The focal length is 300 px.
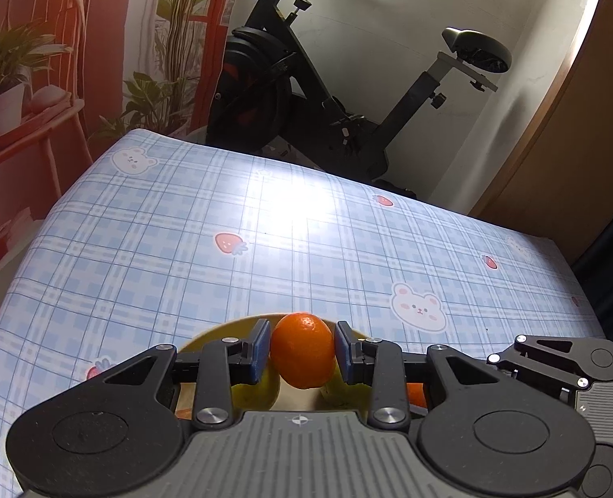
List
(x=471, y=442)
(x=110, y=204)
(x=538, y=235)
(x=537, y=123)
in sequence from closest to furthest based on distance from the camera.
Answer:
(x=471, y=442)
(x=110, y=204)
(x=537, y=123)
(x=538, y=235)

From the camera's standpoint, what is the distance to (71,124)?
0.45 m

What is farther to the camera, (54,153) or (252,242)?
(54,153)

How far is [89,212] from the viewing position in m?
0.23

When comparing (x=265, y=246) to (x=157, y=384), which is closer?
(x=157, y=384)

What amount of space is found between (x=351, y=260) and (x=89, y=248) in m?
0.24

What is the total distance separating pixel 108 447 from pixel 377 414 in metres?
0.06

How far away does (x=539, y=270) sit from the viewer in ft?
1.35

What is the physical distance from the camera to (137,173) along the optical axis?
282 mm

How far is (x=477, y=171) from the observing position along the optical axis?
0.76 meters

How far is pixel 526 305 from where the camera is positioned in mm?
332

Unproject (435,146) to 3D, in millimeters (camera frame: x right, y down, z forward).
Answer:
(531, -423, 1109)

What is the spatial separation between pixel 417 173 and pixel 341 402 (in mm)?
1214

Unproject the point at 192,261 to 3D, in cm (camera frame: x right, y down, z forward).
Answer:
(-9.2, 1.0, 23.2)

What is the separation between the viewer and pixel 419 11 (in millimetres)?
779

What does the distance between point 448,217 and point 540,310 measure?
0.20 meters

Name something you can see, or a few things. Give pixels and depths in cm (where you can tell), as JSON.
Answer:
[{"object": "exercise bike", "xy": [327, 104], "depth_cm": 71.2}, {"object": "beige plate", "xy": [222, 331]}]

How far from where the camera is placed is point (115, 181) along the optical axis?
0.27 meters
